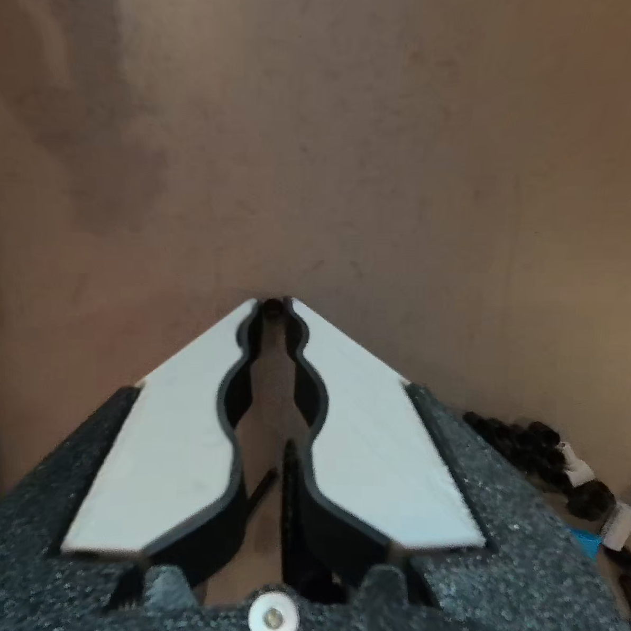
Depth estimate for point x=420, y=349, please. ~160 mm.
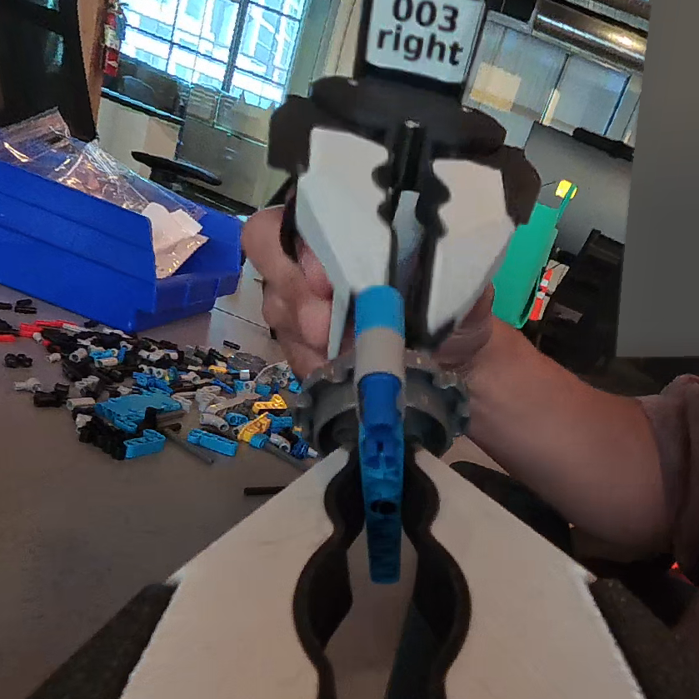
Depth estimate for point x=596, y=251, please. ~3381 mm.
